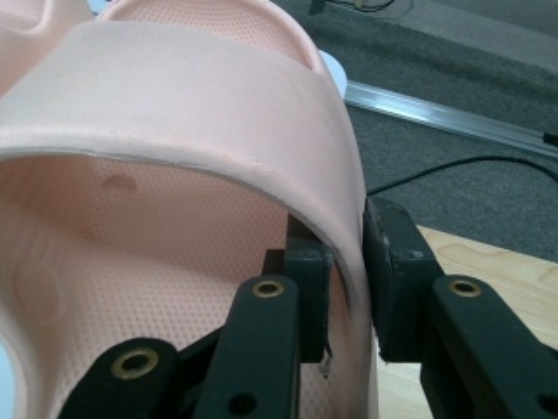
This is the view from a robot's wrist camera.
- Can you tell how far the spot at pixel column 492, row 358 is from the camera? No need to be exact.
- In this image, the depth of the spot at pixel column 492, row 358 is roughly 50 millimeters.
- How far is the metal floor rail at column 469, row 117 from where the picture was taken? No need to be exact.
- Looking through the camera, the metal floor rail at column 469, row 117 is about 1167 millimeters away.
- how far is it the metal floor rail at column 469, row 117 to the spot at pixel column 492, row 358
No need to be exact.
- Between the metal floor rail at column 469, row 117 and the spot at pixel column 492, row 358, the distance is 1300 millimeters.
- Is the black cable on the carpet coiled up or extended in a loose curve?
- Extended in a loose curve
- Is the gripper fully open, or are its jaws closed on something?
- Closed on the pink item
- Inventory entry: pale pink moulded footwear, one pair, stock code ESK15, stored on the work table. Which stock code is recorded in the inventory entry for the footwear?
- The recorded stock code is ESK15.
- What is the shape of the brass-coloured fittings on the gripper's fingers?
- Round, ring-shaped
